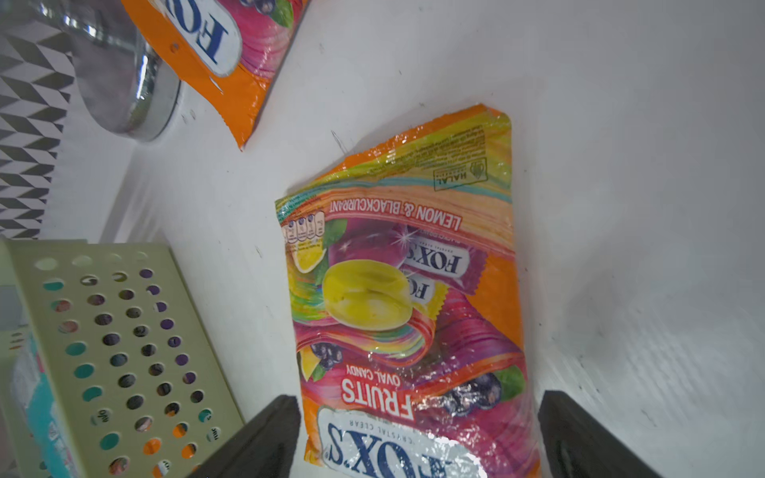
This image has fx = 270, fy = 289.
the pale green basket at pixel (110, 291) lateral displacement from the fingertips:
211 mm to the left
range to the pale green basket at pixel (110, 291):
187 mm
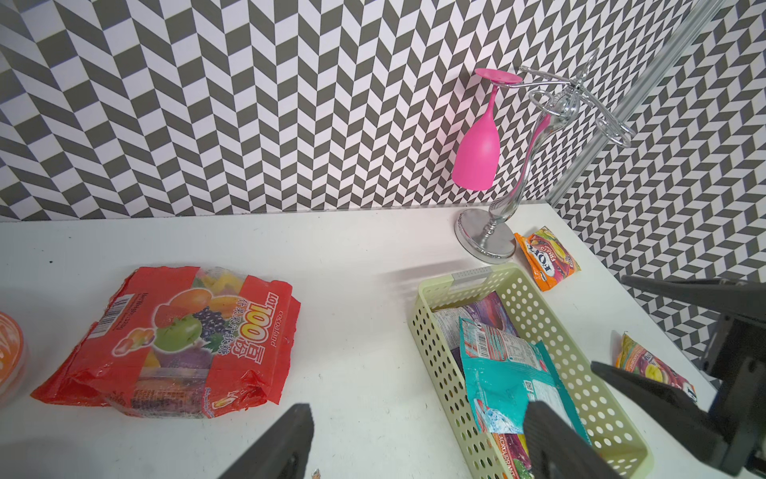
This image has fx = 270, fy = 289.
the teal candy bag at pixel (512, 376) lateral displacement from the fingertips:
142 mm to the right
range to the red bag at pixel (187, 346):
266 mm
